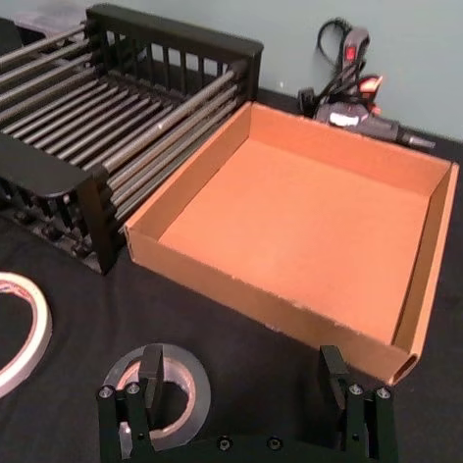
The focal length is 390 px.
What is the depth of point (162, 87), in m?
0.44
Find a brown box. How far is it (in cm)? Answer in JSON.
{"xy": [307, 225], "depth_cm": 32.9}
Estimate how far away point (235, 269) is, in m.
0.29
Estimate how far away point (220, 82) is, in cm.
33.4
